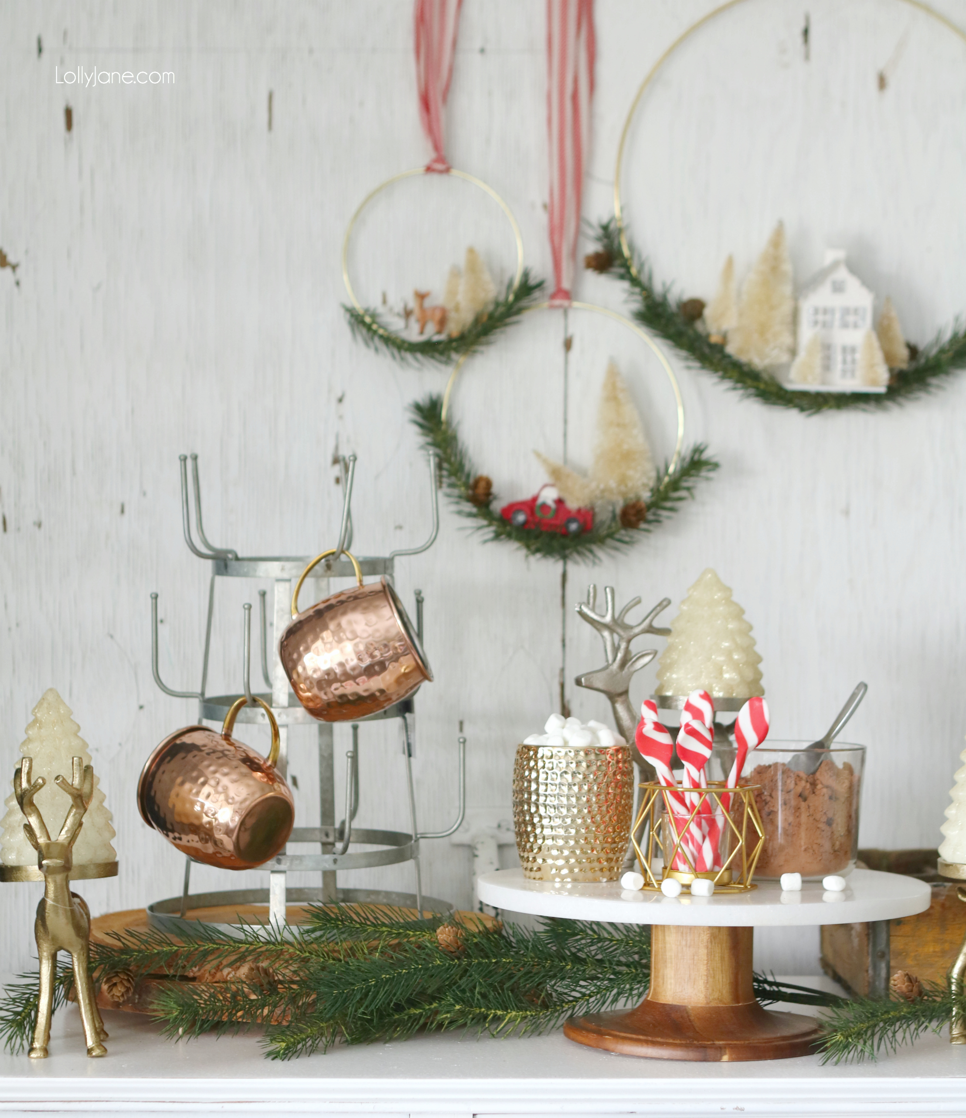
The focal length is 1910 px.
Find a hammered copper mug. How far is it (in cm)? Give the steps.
Pixel: (352, 650)
Edges: (330, 551), (366, 714)
Size in the image = √((366 − 330)² + (714 − 551)²) = 167 px
Actual size ≈ 11.2 cm
Depth = focal length × actual size / size in the image = 1910 × 11.2 / 167 = 128.1 cm
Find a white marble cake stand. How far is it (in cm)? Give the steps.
Pixel: (704, 957)
Edges: (487, 903), (926, 907)
Size in the image = √((926 − 487)² + (907 − 903)²) = 439 px
Actual size ≈ 28.8 cm
Depth = focal length × actual size / size in the image = 1910 × 28.8 / 439 = 125.3 cm
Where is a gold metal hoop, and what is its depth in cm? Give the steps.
Pixel: (624, 322)
Edges: (460, 356), (677, 386)
Size in the image = √((677 − 460)² + (386 − 356)²) = 219 px
Actual size ≈ 18.5 cm
Depth = focal length × actual size / size in the image = 1910 × 18.5 / 219 = 161.3 cm
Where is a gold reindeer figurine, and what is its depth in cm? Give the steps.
Pixel: (61, 902)
Edges: (27, 757), (87, 1054)
Size in the image = √((87 − 27)² + (1054 − 757)²) = 303 px
Actual size ≈ 19.8 cm
Depth = focal length × actual size / size in the image = 1910 × 19.8 / 303 = 124.8 cm
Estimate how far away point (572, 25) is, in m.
1.599
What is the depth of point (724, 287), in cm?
159.1
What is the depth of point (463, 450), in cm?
160.0
